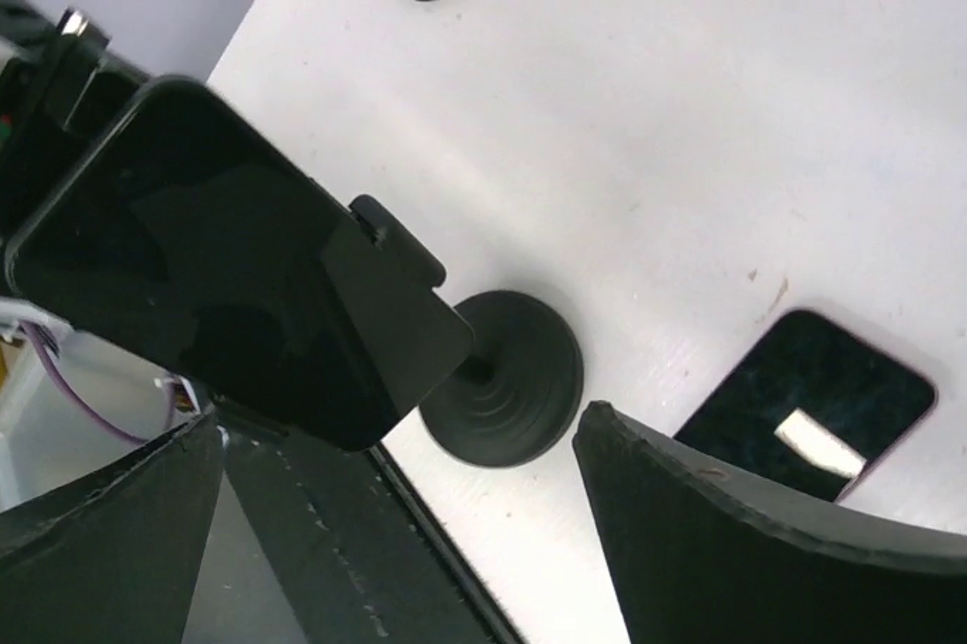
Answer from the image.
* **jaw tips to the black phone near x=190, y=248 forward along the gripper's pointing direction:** 1.6 in
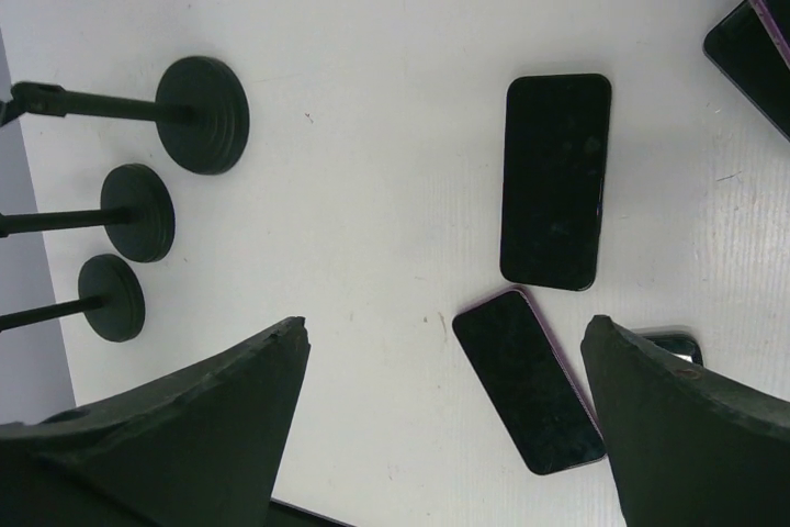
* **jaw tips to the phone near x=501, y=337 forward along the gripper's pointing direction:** 4.4 in
